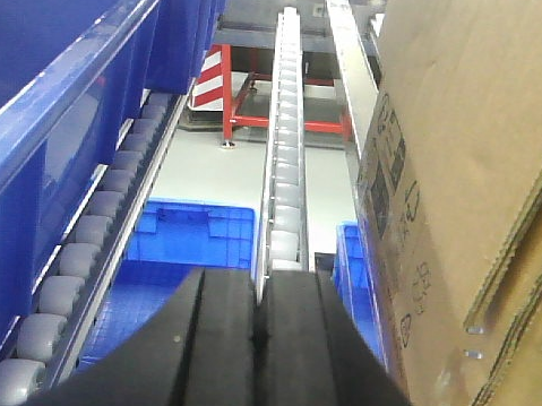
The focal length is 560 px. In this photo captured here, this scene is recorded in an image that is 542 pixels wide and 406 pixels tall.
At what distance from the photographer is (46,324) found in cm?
34.9

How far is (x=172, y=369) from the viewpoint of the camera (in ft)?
0.260

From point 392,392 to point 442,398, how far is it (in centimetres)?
18.7

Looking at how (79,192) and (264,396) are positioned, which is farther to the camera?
(79,192)

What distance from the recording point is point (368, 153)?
1.687 feet

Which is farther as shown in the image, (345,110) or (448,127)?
(345,110)

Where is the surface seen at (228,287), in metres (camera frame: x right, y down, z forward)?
(-0.008, 0.016, 0.108)

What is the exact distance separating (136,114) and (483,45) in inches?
15.87

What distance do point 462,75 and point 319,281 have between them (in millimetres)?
168

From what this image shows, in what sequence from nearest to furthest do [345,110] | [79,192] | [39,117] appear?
[39,117], [79,192], [345,110]

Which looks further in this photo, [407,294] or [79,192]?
[79,192]

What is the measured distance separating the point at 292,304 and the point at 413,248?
216mm

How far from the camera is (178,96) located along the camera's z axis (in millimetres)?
648

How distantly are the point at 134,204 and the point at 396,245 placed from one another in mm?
248

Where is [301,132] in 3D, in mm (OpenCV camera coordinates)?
(36, -83, 660)

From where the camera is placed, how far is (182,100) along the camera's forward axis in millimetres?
651

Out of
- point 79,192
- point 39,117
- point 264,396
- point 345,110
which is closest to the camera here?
point 264,396

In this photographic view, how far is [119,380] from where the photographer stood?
0.247ft

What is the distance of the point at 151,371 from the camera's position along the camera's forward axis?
0.078 metres

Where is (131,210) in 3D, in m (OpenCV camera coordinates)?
(-0.123, 0.007, 0.489)

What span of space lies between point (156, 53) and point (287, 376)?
1.841 feet

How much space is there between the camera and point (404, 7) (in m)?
0.392

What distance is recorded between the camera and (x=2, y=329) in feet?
1.045
